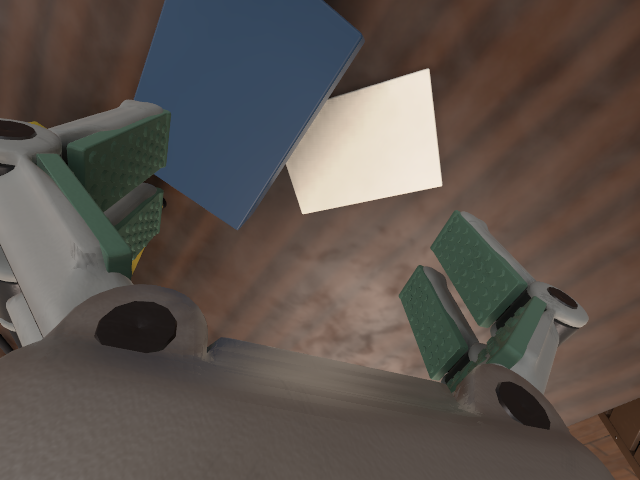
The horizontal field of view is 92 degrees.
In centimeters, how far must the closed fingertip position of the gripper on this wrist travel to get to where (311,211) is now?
19.3

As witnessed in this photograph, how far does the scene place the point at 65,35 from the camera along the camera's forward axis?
281 mm

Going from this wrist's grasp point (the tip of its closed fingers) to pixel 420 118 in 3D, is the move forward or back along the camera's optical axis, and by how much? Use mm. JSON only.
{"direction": "forward", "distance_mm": 133}

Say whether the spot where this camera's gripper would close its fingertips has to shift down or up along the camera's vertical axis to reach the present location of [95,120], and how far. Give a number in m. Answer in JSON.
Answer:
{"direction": "up", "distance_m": 0.022}

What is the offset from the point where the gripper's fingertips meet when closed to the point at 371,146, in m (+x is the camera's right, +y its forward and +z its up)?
(0.053, 0.151, 0.076)

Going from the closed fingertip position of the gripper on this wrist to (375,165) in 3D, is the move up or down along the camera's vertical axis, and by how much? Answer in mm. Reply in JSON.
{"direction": "up", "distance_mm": 61}

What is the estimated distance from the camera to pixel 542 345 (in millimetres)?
66

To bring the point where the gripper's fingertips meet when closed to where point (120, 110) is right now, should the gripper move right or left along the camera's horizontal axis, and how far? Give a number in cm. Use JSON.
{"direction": "left", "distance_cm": 5.2}

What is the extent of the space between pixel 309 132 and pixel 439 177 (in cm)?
12.6

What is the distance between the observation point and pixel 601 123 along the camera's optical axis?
245mm

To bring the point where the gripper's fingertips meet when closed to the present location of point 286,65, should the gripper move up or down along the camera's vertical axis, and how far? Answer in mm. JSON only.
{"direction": "up", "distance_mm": 110}

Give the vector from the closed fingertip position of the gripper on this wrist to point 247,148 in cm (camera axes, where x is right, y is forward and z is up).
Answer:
(-5.1, 11.2, 6.3)

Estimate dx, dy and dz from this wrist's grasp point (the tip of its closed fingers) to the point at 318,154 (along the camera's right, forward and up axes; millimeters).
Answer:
(4, 162, 72)

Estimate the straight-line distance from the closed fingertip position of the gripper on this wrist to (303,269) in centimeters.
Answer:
23.6

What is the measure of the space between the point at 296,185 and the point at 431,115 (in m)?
0.137

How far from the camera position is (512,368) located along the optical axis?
0.062 metres

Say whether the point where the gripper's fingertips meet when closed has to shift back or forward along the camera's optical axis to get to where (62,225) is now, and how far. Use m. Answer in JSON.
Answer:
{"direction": "back", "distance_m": 0.081}

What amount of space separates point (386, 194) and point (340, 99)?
0.314ft

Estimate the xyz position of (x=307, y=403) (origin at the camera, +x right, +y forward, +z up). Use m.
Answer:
(-0.001, 0.034, -0.018)

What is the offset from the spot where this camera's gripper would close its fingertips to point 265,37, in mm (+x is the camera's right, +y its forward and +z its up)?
(-30, 74, 125)
